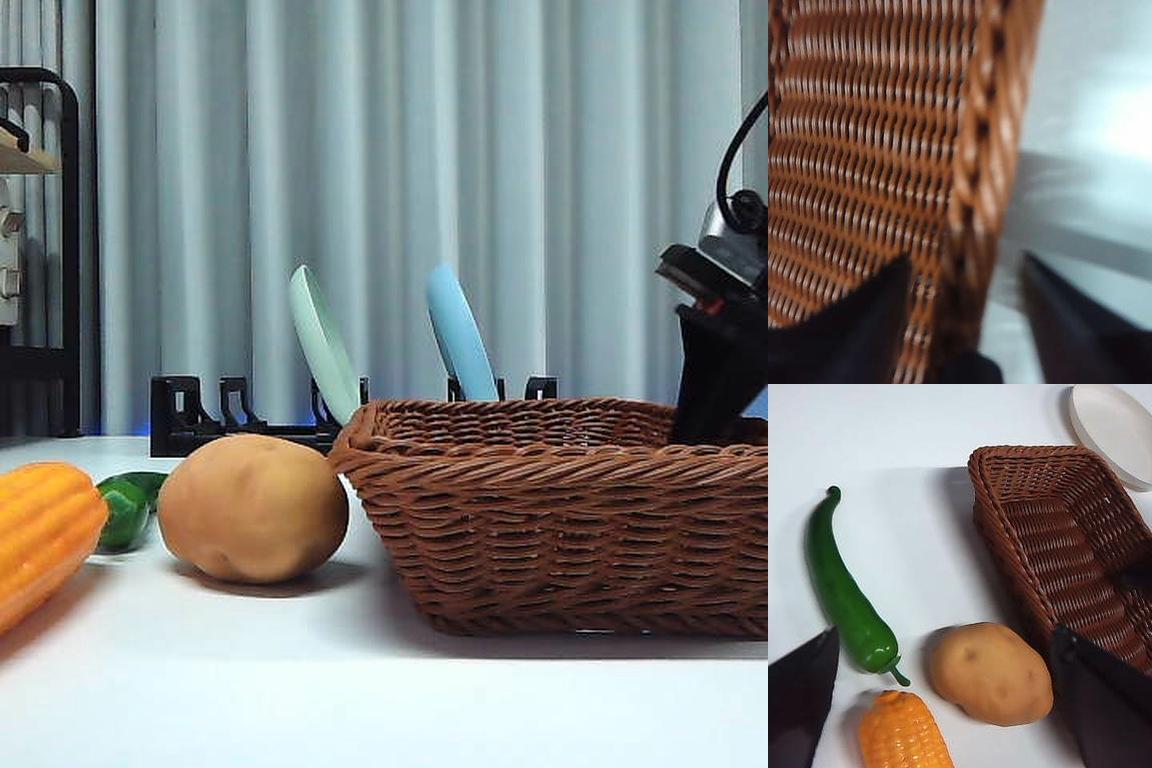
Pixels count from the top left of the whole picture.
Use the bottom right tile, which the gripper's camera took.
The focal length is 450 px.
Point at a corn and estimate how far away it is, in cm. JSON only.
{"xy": [908, 748], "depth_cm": 26.4}
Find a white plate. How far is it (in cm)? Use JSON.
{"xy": [1122, 430], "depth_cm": 67.8}
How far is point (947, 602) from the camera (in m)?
0.389
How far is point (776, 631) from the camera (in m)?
0.314
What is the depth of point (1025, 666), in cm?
31.4
